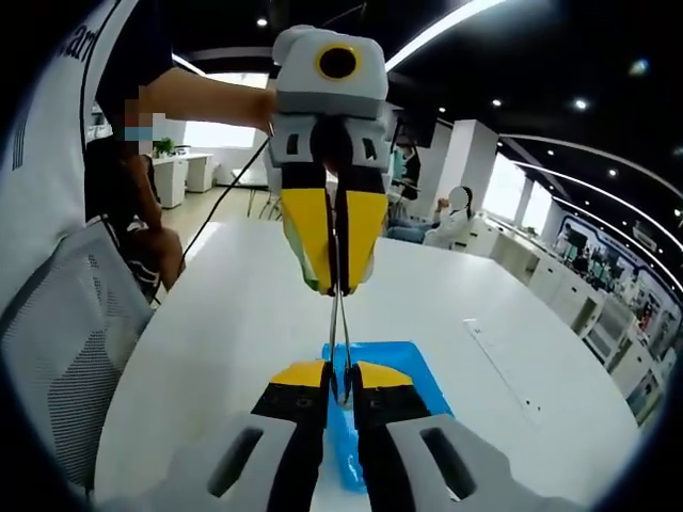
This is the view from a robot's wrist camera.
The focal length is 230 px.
### camera to the spot at pixel (179, 210) longer than camera to the spot at pixel (278, 238)?
yes

### How far off is the spot at pixel (480, 280) from whoever took this picture? I need it in inches. Reply in plain English.
As far as I can tell, the spot at pixel (480, 280) is 26.8 in from the camera.

### Give me the depth of the spot at pixel (506, 229). I need it in inches. Reply in plain English.
Measured from the camera, the spot at pixel (506, 229) is 105.4 in away.

